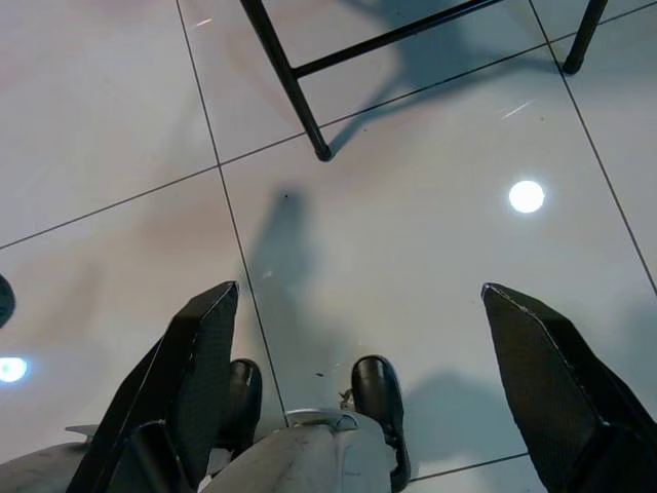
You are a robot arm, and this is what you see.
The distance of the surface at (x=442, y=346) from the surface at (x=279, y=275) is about 289 mm.
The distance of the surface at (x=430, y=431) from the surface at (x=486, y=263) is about 271 mm.
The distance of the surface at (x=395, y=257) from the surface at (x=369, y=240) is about 52 mm.
